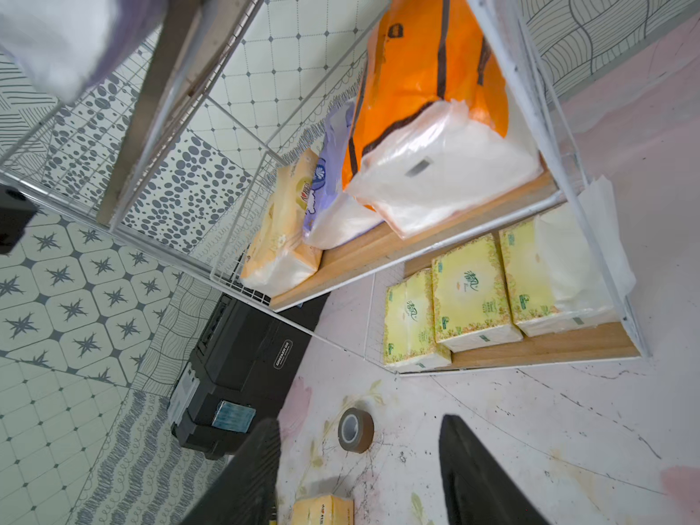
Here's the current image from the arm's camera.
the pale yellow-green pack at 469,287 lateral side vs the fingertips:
right
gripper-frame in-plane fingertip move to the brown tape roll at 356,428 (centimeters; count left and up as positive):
[+0.3, -33.5]
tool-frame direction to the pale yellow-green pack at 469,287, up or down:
down
